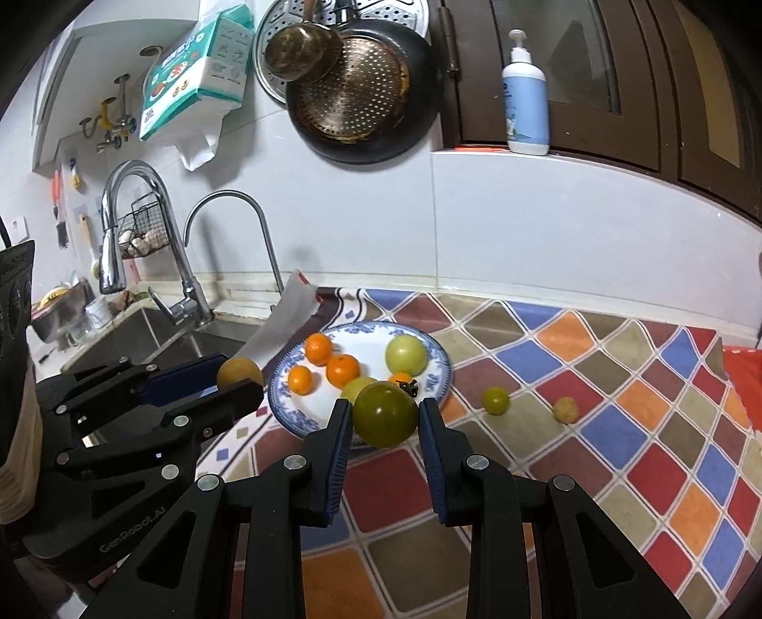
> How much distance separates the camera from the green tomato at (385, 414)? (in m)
0.110 m
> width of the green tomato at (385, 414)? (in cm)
2.8 cm
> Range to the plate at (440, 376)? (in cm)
32.1 cm
